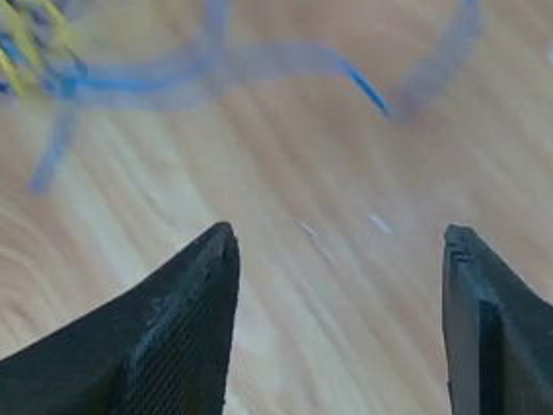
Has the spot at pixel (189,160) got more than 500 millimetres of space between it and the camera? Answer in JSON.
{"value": false}
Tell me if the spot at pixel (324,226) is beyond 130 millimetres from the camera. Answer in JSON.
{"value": true}
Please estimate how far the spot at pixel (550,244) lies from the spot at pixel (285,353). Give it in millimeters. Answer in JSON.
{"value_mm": 95}
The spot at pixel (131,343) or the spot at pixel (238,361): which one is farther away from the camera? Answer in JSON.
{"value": "spot at pixel (238,361)"}
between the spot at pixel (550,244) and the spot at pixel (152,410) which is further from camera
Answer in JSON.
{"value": "spot at pixel (550,244)"}
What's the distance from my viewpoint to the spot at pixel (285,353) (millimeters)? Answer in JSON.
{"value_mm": 287}
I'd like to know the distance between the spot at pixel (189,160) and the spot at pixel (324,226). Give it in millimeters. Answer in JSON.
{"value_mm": 56}
